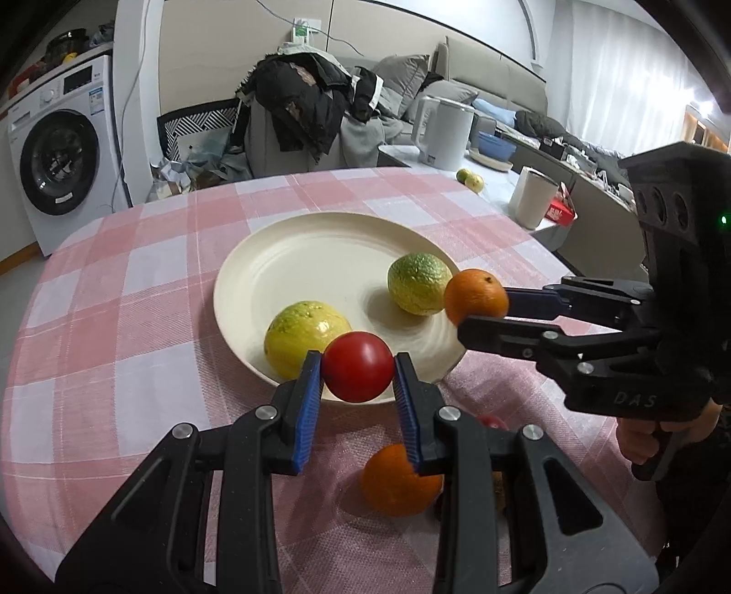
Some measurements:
<question>Can you tell me which is farther away, pixel (217,334) or pixel (331,298)?</question>
<answer>Pixel (331,298), it's more distant.</answer>
<question>Would you say pixel (262,222) lies more than 170mm from where the camera is?</question>
<answer>Yes</answer>
<question>What's the distance from my viewpoint to pixel (582,324)?</question>
<answer>Around 243mm.</answer>
<question>From the camera's point of view, which is nearer: pixel (356,353) or pixel (575,427)?</question>
<answer>Looks like pixel (356,353).</answer>
<question>Tell me how far into the scene pixel (236,359) sits, measured from the camera.</question>
<answer>Close to 176mm.</answer>
